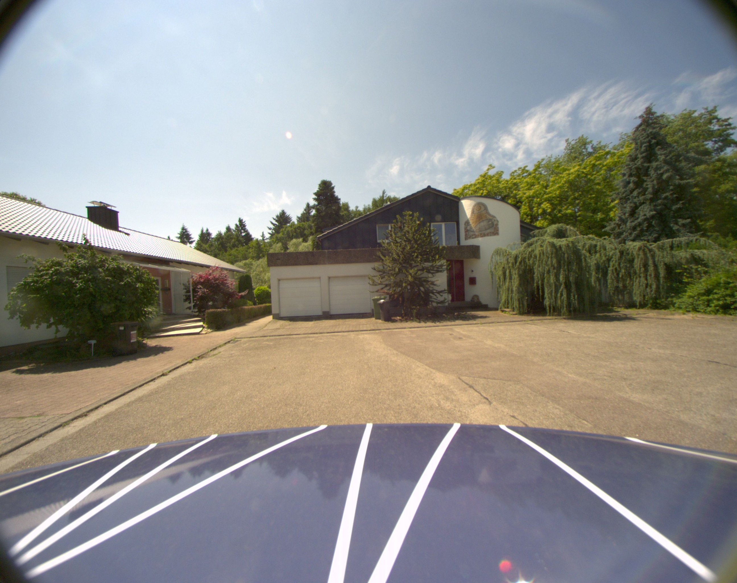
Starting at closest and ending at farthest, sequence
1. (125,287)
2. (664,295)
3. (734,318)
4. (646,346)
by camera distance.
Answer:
(646,346), (125,287), (734,318), (664,295)

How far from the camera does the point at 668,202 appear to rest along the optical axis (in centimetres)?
2170

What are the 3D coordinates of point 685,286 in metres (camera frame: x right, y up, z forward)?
(12.96, 0.31, 10.63)

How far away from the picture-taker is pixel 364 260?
13.9 metres

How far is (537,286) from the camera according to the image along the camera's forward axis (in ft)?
37.9

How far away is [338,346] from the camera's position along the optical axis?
7808 millimetres

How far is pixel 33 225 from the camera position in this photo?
9785 millimetres

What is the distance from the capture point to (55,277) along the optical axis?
6476 mm

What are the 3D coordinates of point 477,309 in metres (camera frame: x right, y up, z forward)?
(5.91, -0.84, 14.19)

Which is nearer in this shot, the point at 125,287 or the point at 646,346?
the point at 646,346

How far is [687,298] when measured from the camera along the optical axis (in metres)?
9.89

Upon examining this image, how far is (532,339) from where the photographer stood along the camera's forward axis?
7436mm

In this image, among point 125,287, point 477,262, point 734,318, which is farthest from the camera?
point 477,262

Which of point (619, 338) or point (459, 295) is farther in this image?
point (459, 295)

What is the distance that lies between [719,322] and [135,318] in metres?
18.2

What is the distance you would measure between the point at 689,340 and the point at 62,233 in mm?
20734

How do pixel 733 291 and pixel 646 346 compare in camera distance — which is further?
pixel 733 291

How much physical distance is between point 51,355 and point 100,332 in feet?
7.95

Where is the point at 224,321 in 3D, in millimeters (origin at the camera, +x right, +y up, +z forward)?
(-6994, -1317, 12447)

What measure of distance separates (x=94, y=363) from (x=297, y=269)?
8529 millimetres

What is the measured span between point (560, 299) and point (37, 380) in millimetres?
15155

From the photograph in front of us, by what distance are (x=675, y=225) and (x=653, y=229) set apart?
49.1 inches

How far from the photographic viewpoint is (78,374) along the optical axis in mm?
5995
